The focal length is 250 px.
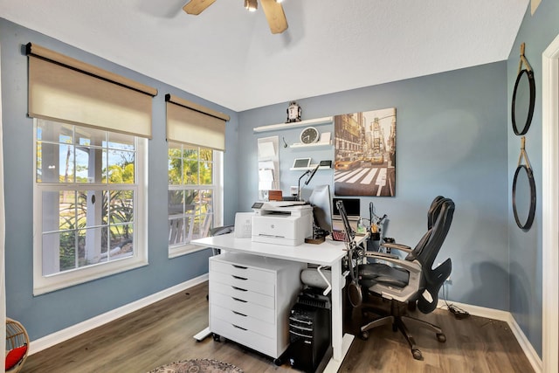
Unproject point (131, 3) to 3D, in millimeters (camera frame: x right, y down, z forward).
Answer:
(-1029, -1268, 1738)

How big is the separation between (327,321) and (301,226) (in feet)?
2.27

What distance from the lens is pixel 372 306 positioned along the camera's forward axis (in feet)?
8.14

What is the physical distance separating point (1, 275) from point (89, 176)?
1113 mm

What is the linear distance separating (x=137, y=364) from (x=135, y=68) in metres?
2.56

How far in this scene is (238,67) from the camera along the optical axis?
103 inches

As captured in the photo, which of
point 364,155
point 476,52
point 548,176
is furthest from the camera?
point 364,155

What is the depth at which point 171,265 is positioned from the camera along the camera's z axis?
2906 mm

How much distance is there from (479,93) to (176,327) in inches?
141

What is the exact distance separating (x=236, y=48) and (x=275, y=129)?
4.48 feet

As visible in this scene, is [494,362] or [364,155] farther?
[364,155]

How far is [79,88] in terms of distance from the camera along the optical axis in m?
2.09

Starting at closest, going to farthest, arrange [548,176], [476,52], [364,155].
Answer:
[548,176], [476,52], [364,155]

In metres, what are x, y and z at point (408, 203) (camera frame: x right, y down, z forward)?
(1.40, 0.18, 2.72)

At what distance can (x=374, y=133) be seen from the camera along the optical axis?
288 centimetres

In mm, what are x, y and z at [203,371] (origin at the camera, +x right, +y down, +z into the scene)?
(-504, 1222, 1651)

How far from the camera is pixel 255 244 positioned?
6.25 feet

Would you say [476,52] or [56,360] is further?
[476,52]

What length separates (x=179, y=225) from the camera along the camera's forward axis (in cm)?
309

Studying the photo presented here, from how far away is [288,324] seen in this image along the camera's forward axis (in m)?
1.80

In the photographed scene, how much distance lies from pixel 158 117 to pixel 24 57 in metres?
1.07

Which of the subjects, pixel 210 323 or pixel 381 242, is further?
pixel 381 242

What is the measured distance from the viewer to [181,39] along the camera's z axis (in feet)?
7.00
